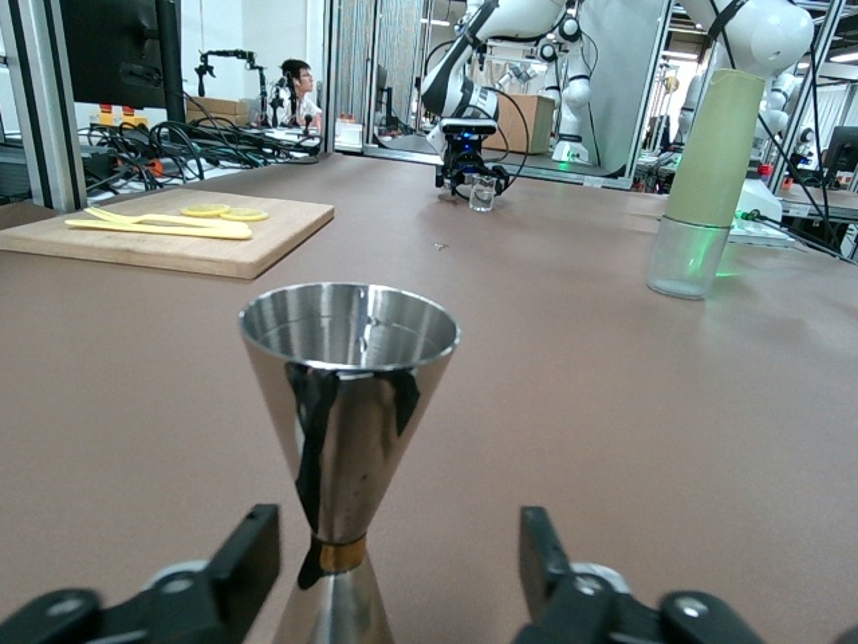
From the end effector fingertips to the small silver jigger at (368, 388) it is 8.5 cm.
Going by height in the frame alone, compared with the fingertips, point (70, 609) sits lower.
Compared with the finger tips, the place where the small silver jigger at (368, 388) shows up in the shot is higher.
